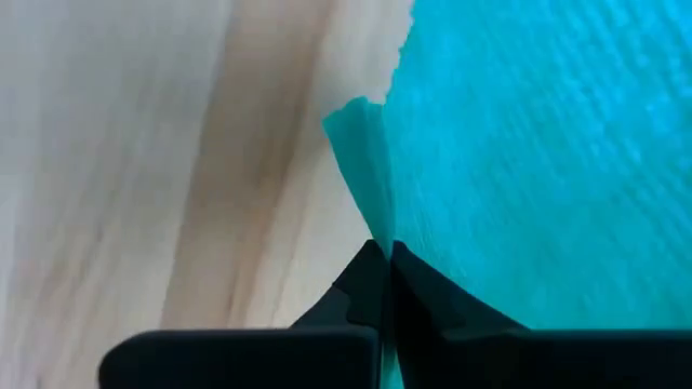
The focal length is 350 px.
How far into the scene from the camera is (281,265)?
0.422ft

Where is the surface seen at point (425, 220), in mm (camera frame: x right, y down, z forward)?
(28, 10, 135)

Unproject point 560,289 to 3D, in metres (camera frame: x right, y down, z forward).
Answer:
(0.090, 0.041, 0.151)

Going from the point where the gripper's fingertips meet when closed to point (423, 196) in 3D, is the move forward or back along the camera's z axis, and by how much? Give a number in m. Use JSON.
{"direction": "forward", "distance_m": 0.024}

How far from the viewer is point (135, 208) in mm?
111

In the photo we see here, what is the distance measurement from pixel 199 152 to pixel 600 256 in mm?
167

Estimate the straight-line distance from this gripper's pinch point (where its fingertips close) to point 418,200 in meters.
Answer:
0.033

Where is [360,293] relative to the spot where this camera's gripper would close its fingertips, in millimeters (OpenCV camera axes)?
(-9, 1, -38)

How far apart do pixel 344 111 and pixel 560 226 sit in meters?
0.103

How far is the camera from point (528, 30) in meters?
0.128

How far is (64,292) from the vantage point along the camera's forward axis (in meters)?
0.111

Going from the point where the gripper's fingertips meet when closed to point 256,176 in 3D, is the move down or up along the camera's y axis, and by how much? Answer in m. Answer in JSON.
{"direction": "up", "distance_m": 0.025}

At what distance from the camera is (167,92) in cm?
10.5

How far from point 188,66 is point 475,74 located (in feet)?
0.320

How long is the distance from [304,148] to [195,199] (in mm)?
40

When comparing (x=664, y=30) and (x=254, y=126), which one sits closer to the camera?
(x=254, y=126)

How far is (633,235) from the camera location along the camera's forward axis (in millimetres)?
152

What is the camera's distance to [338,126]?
4.78 inches

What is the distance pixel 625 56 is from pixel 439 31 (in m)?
0.079

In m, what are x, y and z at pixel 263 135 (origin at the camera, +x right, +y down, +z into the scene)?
(-0.030, -0.020, 0.116)

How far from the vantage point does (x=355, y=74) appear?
0.120 metres

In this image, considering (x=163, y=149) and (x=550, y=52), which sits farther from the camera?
(x=550, y=52)

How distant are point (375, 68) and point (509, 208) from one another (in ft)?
0.252

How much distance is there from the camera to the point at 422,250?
0.137 m
